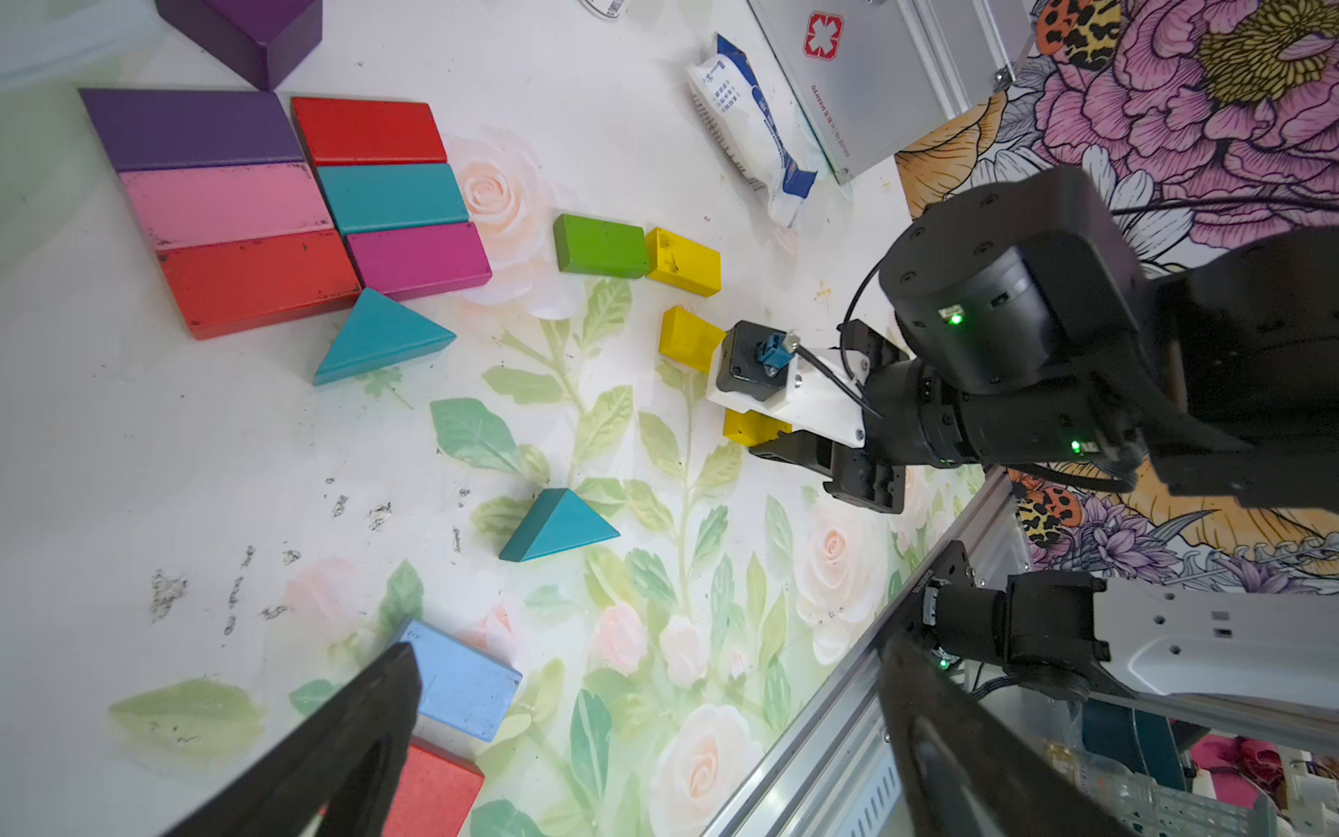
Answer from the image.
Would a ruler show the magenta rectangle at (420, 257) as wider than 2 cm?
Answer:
yes
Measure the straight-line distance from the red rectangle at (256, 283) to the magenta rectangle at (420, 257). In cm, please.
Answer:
6.5 cm
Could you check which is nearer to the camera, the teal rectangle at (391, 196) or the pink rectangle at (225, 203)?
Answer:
the pink rectangle
